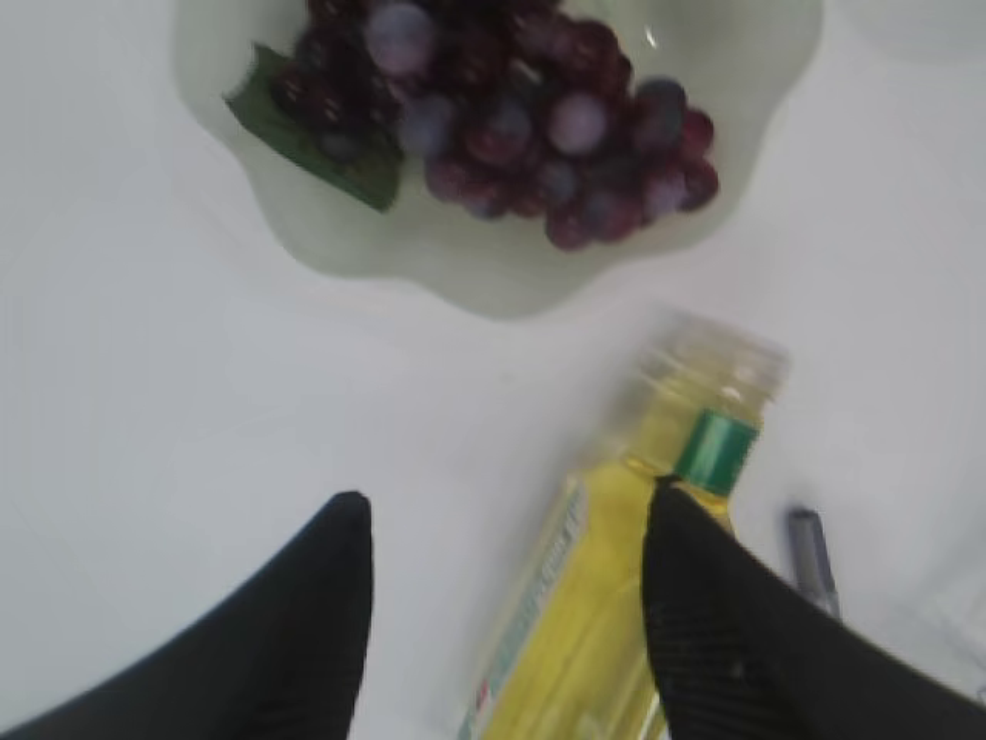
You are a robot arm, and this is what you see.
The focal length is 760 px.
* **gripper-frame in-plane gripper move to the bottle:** 2.2 cm to the right, 13.1 cm down
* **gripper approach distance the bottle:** 10.6 cm
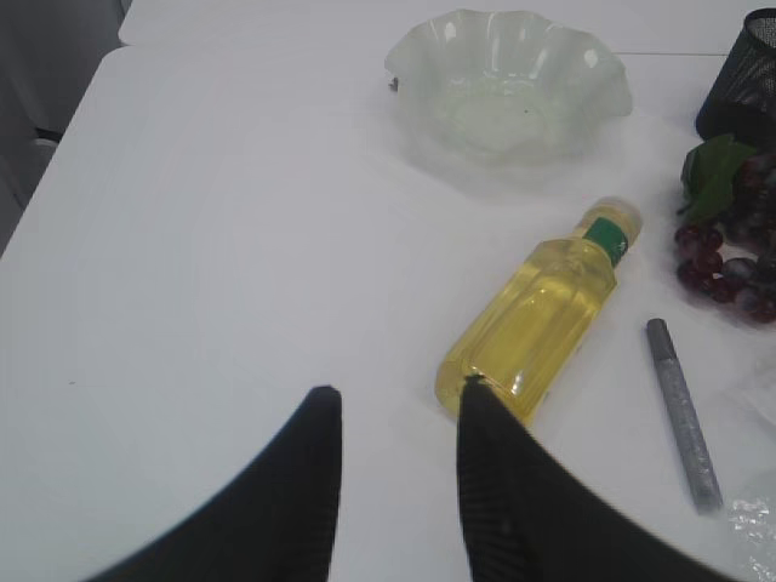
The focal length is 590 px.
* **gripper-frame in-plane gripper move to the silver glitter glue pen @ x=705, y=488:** 18.1 cm to the right, 17.1 cm down
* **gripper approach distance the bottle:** 21.7 cm
